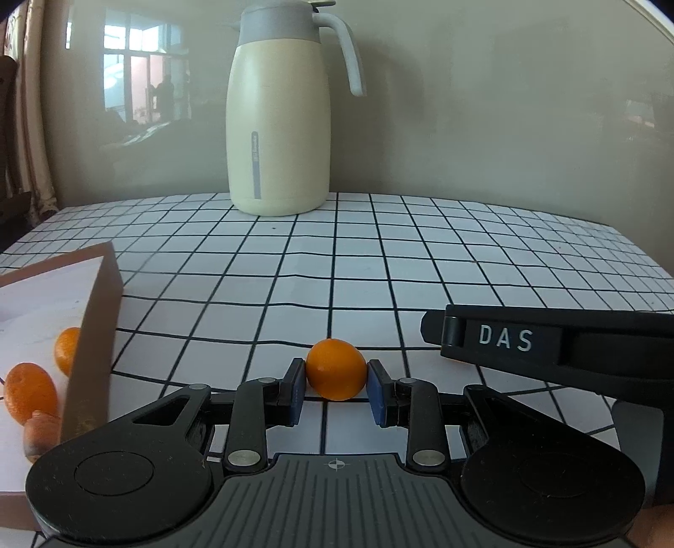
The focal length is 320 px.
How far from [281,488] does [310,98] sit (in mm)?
363

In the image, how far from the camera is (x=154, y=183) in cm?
47.5

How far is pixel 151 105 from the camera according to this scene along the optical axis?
1.303 feet

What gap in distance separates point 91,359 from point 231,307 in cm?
11.1

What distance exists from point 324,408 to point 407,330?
84 mm

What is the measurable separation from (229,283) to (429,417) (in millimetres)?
210

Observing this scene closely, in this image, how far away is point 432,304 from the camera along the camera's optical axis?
0.235m

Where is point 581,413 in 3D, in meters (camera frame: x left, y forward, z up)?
(-0.153, 0.142, -0.076)

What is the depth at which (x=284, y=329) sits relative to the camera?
0.207m

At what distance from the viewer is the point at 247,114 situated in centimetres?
30.2

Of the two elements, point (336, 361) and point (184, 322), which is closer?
point (336, 361)

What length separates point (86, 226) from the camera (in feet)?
1.190

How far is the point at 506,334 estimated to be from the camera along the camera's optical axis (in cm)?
8.3

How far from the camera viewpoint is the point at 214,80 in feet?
1.264

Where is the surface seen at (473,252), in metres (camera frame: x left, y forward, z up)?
(-0.144, 0.311, 0.042)

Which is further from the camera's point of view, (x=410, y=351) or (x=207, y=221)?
(x=207, y=221)

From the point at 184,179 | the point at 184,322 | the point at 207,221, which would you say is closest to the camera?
the point at 184,322
